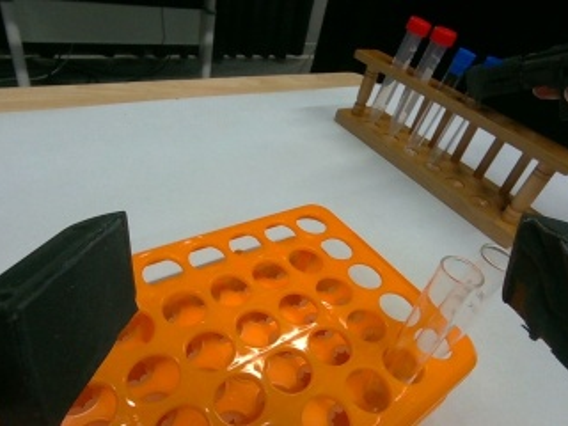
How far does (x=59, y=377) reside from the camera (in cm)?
6.5

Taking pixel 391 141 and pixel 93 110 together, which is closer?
pixel 93 110

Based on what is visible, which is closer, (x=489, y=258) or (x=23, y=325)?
(x=23, y=325)

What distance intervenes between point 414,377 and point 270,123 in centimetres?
32.6

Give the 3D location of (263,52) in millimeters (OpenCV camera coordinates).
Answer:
(-137, -1079, 2587)

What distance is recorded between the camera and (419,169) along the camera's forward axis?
1.265 feet

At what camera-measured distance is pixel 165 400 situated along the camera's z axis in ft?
0.43

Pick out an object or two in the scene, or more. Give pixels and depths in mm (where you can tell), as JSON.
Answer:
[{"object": "orange tube rack", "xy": [261, 327], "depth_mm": 170}, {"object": "uncapped clear tube", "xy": [442, 302]}]

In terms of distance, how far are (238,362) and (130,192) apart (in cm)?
18.6

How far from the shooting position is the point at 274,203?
31.4 centimetres

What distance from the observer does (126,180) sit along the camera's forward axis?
300 mm

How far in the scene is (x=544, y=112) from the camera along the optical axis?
0.85 metres

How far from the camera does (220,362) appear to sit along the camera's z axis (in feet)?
0.50

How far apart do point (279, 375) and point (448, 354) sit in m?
0.08

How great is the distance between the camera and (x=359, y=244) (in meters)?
0.22

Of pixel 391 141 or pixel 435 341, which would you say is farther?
pixel 391 141

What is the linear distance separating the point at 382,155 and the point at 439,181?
72 mm

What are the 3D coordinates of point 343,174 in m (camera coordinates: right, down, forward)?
(0.057, -0.037, 0.373)
